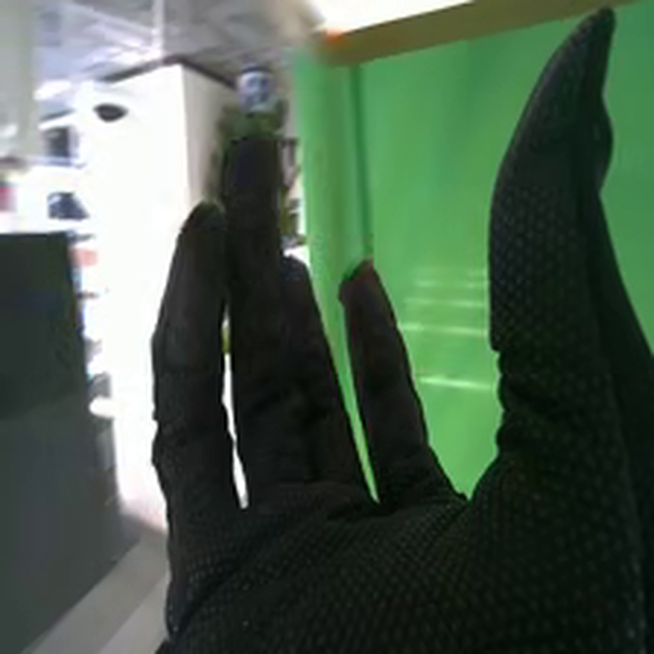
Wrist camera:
The distance from the camera to the point at (474, 454) is 1.17 m.
The photo places the point at (150, 182) at a depth of 2.81 m.
The estimated depth of the point at (246, 83) from the camera is 2.73 m.
Comparing the point at (322, 229) and the point at (229, 83), the more distant object is the point at (229, 83).
